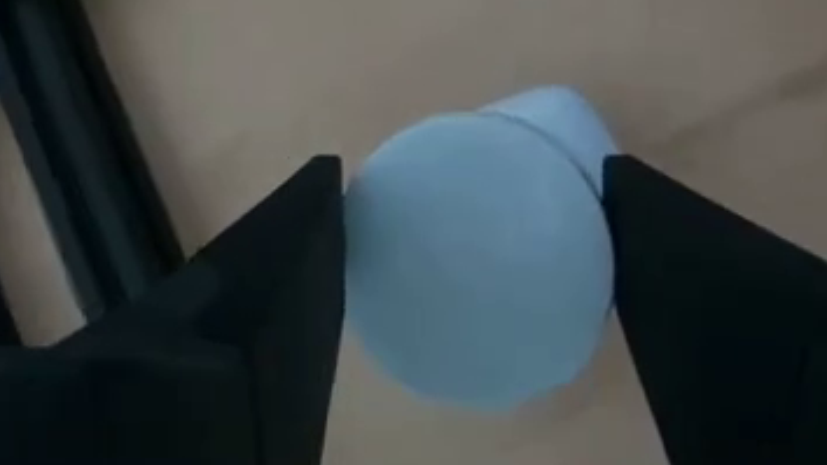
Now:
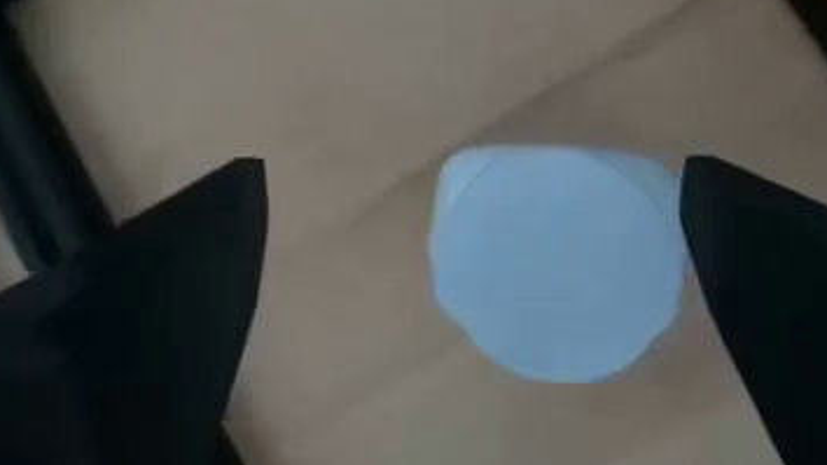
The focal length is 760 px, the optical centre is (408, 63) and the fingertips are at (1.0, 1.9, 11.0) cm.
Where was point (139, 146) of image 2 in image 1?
[201, 135]
